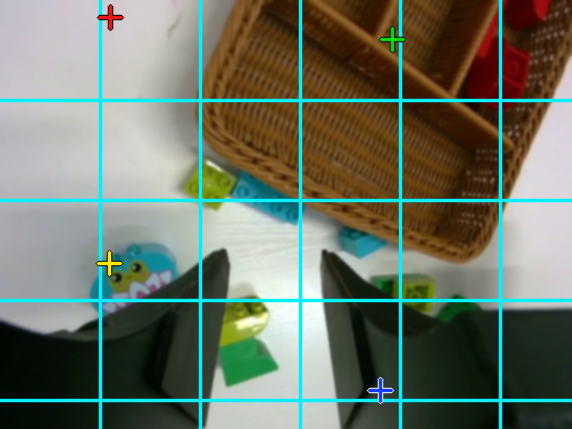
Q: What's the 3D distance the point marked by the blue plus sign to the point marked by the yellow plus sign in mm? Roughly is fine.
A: 242 millimeters
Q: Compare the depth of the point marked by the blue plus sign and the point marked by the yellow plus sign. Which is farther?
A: the point marked by the yellow plus sign
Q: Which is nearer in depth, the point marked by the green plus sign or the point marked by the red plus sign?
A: the point marked by the red plus sign
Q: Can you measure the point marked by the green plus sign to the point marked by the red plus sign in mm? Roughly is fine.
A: 238 millimeters
